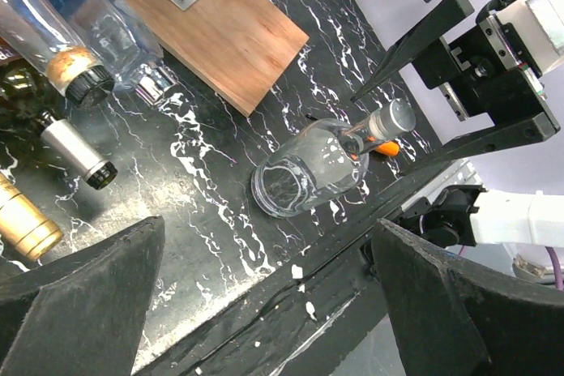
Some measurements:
Query: to avoid bumping into the gold-foil bottle, should the gripper go left or right?
Result: Right
Query: To be placed on the gold-foil bottle, does the silver capsule have to go down or up in the frame?
Result: Down
Query: Does a 10 cm forward stroke of the gripper leave the fingertips short of the gold-foil bottle?
Result: No
